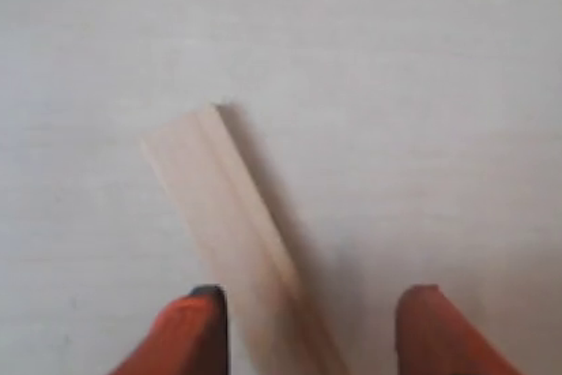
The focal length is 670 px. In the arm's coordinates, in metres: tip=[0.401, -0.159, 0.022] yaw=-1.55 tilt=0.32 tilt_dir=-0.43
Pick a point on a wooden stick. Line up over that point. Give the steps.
Wooden stick: at (193, 154)
Going straight down, the gripper lands at: (302, 295)
Offset right in the image ≈ -0.022 m
Offset up in the image ≈ 0.030 m
Image right, in the arm's axes = (cos(yaw), sin(yaw)) = (cos(-1.55), sin(-1.55)) = (0.021, -1.000)
Image up, in the arm's axes = (-sin(yaw), cos(yaw)) = (1.000, 0.021)
Move = offset right · image right + offset up · image up = -0.022 · (0.021, -1.000) + 0.030 · (1.000, 0.021) = (0.030, 0.023) m
New position = tip + move = (0.401, -0.159) + (0.030, 0.023) = (0.431, -0.136) m
Distance to move = √(0.030² + 0.023²) = 0.038 m
Already lined up (within 0.02 m)? 0.038 ≥ 0.02, so no
